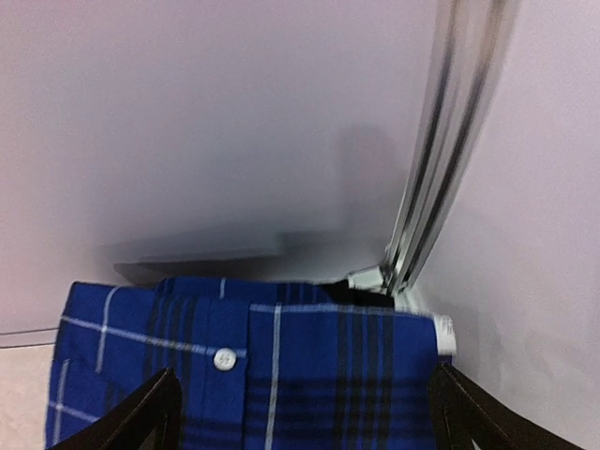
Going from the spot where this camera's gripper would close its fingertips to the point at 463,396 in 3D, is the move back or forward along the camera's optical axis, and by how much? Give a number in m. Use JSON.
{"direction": "back", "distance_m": 0.023}

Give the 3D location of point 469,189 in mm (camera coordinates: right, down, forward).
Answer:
(117, -24, 201)

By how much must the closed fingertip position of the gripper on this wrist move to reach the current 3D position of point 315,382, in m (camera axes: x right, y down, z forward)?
(0.007, 0.039, 0.077)

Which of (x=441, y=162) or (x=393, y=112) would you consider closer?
(x=393, y=112)

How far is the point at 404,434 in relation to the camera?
0.15 metres

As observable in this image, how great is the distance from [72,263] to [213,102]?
0.668 ft

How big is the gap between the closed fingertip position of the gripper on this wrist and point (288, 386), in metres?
0.09

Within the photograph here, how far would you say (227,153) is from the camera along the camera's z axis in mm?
189

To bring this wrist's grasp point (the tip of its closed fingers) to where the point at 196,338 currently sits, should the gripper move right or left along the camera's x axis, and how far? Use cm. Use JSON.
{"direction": "left", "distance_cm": 6.6}

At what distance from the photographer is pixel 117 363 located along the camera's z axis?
17.5 cm

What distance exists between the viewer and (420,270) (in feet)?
1.06

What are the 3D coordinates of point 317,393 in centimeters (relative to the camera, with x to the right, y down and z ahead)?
(0.9, 9.8, 16.7)

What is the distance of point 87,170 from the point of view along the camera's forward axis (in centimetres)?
16.8

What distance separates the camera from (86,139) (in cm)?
15.2

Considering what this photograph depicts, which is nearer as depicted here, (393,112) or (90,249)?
(393,112)

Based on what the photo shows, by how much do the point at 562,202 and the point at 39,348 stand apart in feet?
1.86

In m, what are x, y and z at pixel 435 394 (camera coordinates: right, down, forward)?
(0.044, 0.056, 0.088)

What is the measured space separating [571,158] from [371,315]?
13.7 cm

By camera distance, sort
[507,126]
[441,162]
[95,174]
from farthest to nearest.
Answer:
[441,162], [95,174], [507,126]

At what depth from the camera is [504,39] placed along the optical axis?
11.9 cm

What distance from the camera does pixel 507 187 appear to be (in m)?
0.16

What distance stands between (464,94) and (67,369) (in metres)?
0.32

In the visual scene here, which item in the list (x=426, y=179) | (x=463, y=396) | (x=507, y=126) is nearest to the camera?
(x=463, y=396)

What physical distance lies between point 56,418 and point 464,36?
1.130 ft

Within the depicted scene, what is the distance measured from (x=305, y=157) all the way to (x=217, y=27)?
0.10m

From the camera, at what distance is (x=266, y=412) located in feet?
0.53

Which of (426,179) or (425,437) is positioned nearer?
(425,437)
